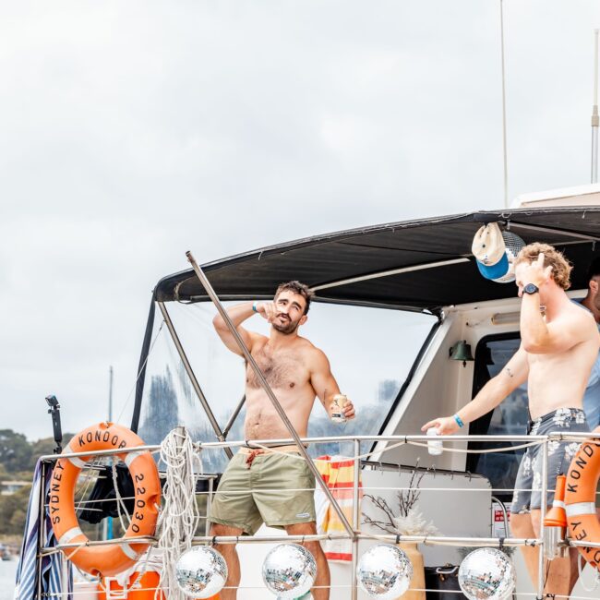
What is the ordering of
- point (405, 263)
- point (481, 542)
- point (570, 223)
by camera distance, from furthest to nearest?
point (405, 263)
point (570, 223)
point (481, 542)

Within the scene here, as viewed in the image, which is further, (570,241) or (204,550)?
(570,241)

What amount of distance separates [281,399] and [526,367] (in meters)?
1.50

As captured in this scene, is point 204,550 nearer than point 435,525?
Yes

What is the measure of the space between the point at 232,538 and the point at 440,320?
17.2ft

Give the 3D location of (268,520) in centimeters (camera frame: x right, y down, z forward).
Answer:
(-16, 113, 1078)

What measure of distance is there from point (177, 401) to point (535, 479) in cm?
442

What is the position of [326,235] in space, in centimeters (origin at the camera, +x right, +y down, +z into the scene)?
(14, -35, 1139)

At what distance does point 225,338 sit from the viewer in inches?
487

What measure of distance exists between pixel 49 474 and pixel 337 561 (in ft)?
5.40

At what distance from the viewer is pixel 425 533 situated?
39.0ft

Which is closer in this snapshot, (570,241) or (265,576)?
(265,576)

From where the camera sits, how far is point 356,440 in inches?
390

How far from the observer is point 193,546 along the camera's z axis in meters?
10.2

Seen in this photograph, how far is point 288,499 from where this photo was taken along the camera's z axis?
10761 mm

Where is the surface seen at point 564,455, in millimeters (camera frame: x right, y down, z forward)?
(1178, 693, 9393)

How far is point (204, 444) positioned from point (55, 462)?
1367 mm

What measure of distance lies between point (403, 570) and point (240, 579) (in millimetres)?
2499

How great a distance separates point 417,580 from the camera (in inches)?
449

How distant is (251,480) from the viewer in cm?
1106

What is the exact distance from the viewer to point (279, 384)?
11.5 meters

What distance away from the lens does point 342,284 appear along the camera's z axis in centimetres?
1429

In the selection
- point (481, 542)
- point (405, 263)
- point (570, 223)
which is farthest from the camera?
point (405, 263)
